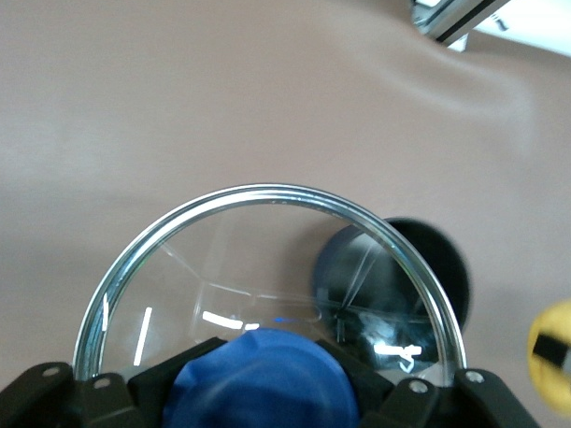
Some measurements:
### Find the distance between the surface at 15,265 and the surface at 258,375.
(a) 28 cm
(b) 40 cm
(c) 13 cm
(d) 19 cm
(b)

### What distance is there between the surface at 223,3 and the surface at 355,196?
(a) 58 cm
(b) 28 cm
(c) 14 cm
(b)

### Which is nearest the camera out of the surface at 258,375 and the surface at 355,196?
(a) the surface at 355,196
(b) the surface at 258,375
(b)

